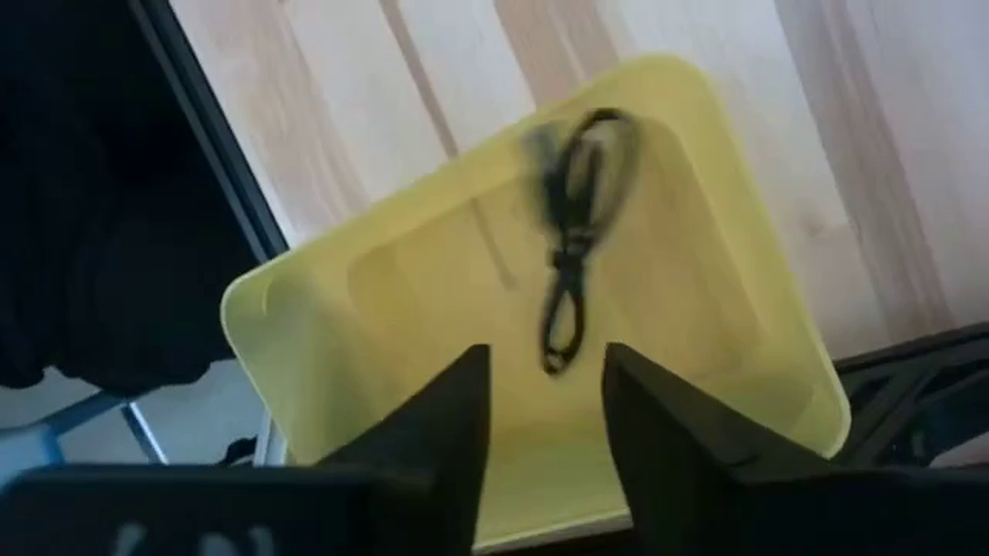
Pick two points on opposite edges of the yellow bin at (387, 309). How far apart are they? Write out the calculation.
Actual size: about 15.6 cm
Edges: (450, 163), (603, 524)
Size in the image = sqrt((603 - 450)^2 + (524 - 163)^2) = 392 px
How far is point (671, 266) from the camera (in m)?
0.20
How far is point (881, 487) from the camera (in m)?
0.04
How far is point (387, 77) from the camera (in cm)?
22.2
